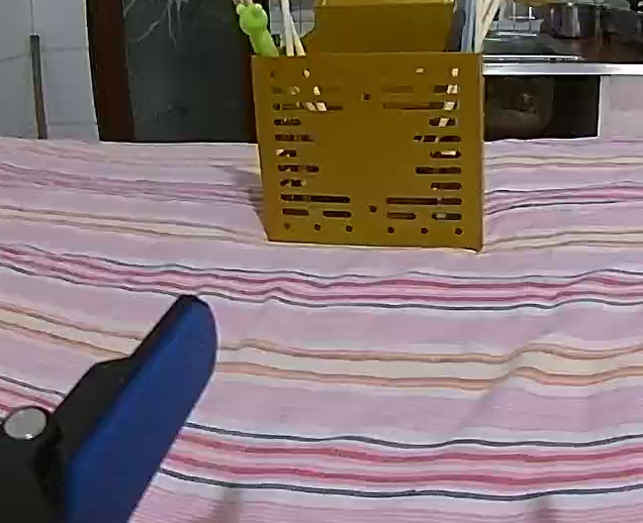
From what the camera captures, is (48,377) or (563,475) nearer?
(563,475)

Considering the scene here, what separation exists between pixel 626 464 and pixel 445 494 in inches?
2.78

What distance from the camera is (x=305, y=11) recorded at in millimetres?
1647

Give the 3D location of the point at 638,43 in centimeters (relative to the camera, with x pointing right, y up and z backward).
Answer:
(67.7, 45.6, -111.9)

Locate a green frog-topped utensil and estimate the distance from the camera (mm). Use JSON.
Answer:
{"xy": [256, 27], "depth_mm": 371}

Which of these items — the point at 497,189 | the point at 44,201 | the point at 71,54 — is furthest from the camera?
the point at 71,54

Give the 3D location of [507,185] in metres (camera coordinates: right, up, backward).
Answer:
(0.152, 0.060, -0.479)

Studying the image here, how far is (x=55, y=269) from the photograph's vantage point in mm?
401

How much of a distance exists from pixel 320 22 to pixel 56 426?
1.349 feet

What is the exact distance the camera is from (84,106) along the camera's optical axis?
1.93 meters

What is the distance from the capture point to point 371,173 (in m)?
0.40

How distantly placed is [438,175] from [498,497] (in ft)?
0.75

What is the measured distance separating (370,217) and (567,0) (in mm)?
1382

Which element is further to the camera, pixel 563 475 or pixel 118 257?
pixel 118 257

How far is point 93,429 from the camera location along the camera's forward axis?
0.08 metres

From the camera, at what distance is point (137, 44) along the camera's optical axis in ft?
5.94

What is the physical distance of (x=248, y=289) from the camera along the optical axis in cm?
37.0

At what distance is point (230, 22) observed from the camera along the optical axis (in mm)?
1717

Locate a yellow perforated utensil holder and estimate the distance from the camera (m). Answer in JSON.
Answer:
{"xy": [370, 146], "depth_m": 0.389}
